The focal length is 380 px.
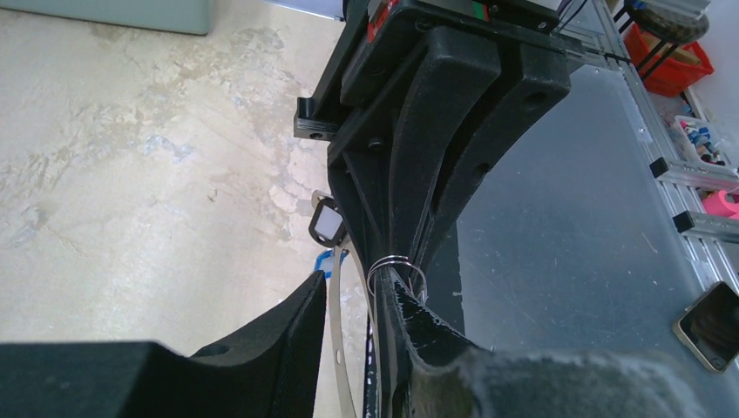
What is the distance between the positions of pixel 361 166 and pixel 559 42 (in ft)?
0.272

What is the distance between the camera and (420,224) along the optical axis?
0.464 feet

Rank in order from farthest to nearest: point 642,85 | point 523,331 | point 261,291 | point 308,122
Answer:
1. point 642,85
2. point 523,331
3. point 261,291
4. point 308,122

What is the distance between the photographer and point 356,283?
0.434m

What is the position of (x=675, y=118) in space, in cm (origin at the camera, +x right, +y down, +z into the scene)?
(168.3, -52.3, 207.3)

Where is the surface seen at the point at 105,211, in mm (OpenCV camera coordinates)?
(-294, -1, 402)

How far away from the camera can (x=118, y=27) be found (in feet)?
1.765

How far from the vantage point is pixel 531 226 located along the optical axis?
53.2 centimetres

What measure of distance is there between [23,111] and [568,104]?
2.733 feet

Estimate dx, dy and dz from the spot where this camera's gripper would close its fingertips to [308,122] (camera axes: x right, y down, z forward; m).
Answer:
(-0.022, -0.064, 0.018)

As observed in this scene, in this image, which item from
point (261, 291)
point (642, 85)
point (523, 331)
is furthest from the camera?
point (642, 85)

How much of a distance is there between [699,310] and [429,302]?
40.2 centimetres

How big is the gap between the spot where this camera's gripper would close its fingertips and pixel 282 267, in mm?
291

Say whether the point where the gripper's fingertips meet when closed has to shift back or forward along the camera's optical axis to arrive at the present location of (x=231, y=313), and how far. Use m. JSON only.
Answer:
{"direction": "forward", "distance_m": 0.234}

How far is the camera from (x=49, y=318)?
34.1cm

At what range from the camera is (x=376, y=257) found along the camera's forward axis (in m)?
0.157

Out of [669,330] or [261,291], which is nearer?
[261,291]

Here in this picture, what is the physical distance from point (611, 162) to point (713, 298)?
254 millimetres

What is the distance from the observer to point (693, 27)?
127.2 cm

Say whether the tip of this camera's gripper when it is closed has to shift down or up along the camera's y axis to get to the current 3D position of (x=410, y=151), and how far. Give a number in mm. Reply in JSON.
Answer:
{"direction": "up", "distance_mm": 44}

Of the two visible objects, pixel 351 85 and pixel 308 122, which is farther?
pixel 308 122

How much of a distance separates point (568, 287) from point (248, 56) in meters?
0.572

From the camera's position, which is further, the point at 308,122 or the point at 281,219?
the point at 281,219

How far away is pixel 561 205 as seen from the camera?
569 mm

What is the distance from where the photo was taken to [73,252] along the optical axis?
0.374 meters

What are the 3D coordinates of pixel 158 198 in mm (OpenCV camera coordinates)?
(-248, -15, 424)

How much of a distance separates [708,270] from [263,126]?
0.708 metres
